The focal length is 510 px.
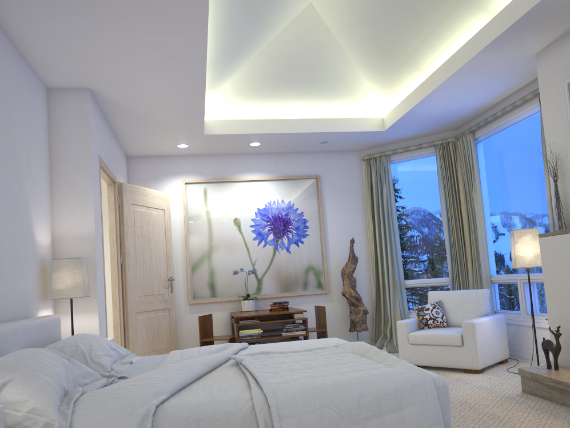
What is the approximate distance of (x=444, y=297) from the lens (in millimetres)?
5034

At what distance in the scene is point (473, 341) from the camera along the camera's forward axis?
171 inches

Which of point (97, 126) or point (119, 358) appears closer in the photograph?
point (119, 358)

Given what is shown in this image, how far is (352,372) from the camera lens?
2.03 m

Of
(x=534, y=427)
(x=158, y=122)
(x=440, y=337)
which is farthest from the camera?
(x=158, y=122)

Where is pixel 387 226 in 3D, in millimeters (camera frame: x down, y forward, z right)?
(150, 6144, 1242)

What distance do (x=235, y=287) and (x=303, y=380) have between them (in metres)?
4.10

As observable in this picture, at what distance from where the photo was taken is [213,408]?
5.89 ft

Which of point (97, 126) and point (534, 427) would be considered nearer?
point (534, 427)

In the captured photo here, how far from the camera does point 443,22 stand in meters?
4.08

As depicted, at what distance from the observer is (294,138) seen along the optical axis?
5718 mm

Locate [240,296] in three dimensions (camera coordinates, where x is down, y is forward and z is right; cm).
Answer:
(95, 583, -52)

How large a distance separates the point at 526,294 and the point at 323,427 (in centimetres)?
363

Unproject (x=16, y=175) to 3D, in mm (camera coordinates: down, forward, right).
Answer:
(-231, 3065, -1617)

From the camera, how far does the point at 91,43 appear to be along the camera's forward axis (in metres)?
3.26

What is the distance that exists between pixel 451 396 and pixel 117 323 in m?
3.09

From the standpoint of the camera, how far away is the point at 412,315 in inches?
234

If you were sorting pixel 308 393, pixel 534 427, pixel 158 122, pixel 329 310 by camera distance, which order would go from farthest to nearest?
pixel 329 310, pixel 158 122, pixel 534 427, pixel 308 393

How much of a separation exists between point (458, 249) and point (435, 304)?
986mm

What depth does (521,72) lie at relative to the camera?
4274 mm

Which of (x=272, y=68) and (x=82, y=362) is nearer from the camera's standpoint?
(x=82, y=362)

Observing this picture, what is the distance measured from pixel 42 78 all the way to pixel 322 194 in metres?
3.51

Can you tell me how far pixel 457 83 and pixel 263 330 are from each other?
3379mm
